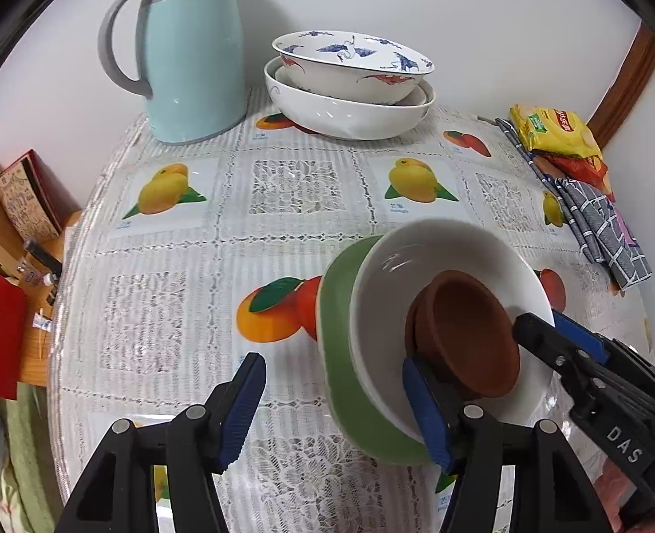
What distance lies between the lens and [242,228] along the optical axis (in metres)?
0.208

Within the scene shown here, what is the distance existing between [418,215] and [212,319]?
0.619 feet

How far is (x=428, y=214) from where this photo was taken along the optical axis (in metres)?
0.237

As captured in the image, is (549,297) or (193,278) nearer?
(193,278)

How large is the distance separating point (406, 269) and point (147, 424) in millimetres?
190

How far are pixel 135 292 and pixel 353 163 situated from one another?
0.755 ft

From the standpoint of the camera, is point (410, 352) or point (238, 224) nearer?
point (410, 352)

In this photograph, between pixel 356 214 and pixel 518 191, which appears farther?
pixel 518 191

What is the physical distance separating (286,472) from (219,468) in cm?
9.8

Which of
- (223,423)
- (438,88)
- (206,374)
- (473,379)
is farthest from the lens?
(438,88)

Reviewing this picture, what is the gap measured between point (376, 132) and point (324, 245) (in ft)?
0.437

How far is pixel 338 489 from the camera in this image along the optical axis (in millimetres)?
127

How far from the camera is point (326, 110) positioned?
218mm

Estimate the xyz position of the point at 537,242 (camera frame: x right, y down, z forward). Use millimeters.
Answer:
(247, -35, 252)

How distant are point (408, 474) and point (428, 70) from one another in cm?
35.5

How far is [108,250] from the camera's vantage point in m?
0.186

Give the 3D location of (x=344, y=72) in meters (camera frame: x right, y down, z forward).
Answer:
(0.014, -0.173, 0.198)

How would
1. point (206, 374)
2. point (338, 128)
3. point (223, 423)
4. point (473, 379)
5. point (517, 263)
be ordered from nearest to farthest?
point (223, 423) → point (473, 379) → point (517, 263) → point (206, 374) → point (338, 128)

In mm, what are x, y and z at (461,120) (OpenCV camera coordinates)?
(221, -251, 370)

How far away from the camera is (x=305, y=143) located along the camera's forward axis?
27.3cm

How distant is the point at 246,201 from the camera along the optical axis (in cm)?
22.3

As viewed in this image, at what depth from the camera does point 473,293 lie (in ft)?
0.444

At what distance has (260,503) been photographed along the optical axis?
0.117 metres
